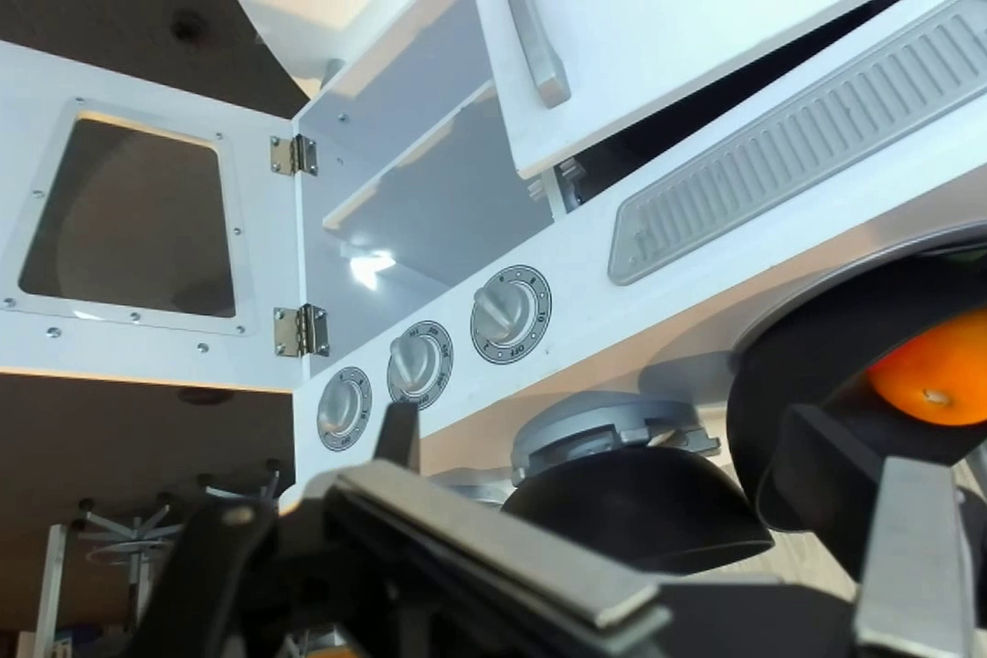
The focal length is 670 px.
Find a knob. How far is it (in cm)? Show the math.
Position in the image: (503, 304)
Edge pixels: (496, 344), (505, 282)
Size in the image = sqrt((505 - 496)^2 + (344 - 282)^2) = 63 px
Physical size ≈ 3.6 cm
Distance from the camera = focal length * physical size / size in the image = 670 * 3.6 / 63 = 38.3 cm
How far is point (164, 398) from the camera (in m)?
2.949
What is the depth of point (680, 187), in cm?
33.0
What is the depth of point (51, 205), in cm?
49.9
